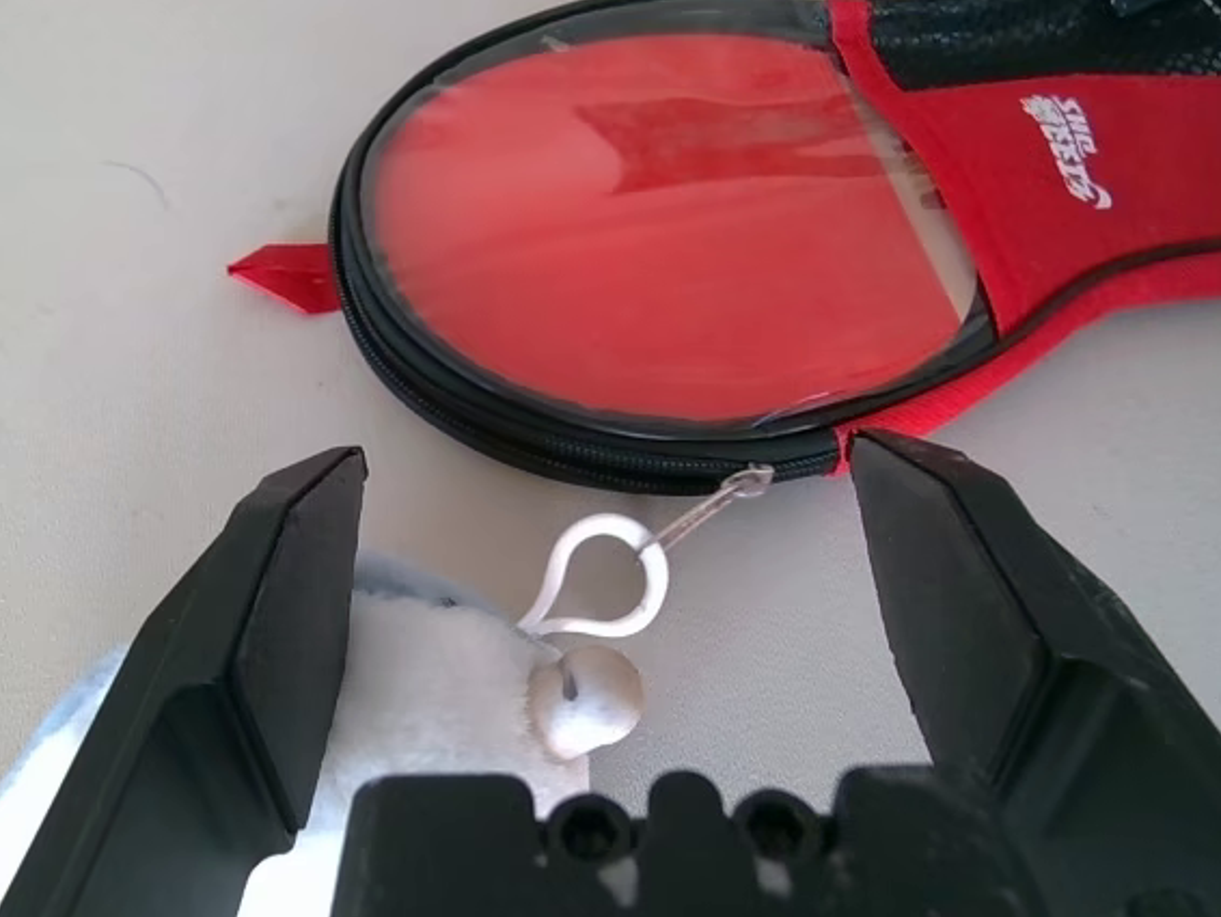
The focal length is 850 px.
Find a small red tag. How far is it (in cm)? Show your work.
Position in the image: (292, 272)
Endpoints: (240, 279), (333, 279)
Apparent size = 333 − 240 = 93 px
True size ≈ 2.4 cm
Distance from the camera = focal length × true size / apparent size = 850 × 2.4 / 93 = 21.9 cm
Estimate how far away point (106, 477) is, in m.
0.195
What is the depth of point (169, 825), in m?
0.071
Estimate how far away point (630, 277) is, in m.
0.222
